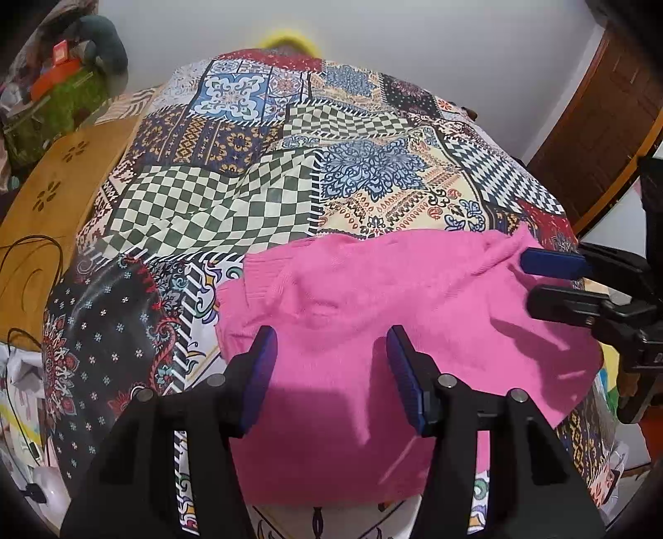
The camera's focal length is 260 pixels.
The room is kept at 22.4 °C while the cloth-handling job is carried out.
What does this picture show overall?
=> A pink piece of clothing lies on a surface covered with a multi-patterned patchwork cloth, with black gripper fingers reaching in from the bottom and another dark gripper at the right.
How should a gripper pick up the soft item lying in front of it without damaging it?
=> Pinch a fold gently and lift slowly.
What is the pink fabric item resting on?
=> It is resting on a patchwork-patterned cloth.
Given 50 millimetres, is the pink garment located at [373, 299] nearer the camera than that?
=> No
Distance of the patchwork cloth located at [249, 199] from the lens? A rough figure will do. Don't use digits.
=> Two hundred thirty-seven millimetres
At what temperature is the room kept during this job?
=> The room is kept at 22.4 °C.
